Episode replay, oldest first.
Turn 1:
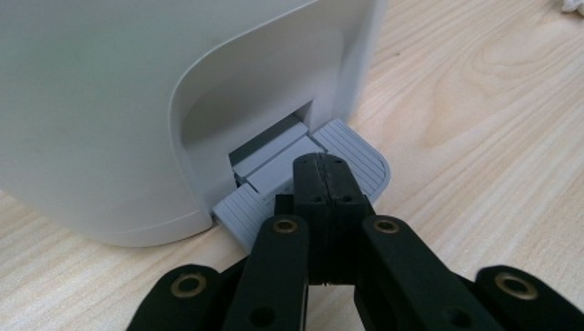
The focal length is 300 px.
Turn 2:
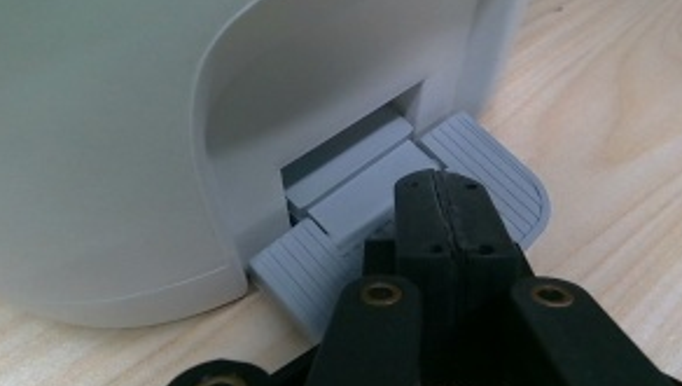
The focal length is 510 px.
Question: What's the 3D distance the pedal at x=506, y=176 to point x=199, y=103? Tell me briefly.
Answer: Approximately 8.1 cm.

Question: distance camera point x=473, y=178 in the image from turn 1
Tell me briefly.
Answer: 13.4 cm or so.

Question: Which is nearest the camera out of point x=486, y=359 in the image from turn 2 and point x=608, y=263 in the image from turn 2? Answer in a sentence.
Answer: That's point x=486, y=359 in the image from turn 2.

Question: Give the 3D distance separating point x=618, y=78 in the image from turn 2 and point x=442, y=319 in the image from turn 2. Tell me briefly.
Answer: Just about 13.1 cm.

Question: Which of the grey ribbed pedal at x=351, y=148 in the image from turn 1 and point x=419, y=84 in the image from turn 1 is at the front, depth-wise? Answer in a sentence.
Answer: The grey ribbed pedal at x=351, y=148 in the image from turn 1 sits closer.

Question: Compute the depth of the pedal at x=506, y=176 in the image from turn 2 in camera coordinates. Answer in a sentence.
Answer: The pedal at x=506, y=176 in the image from turn 2 sits about 12.2 cm away.

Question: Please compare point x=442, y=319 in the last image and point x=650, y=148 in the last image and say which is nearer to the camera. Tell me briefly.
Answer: Should be point x=442, y=319 in the last image.

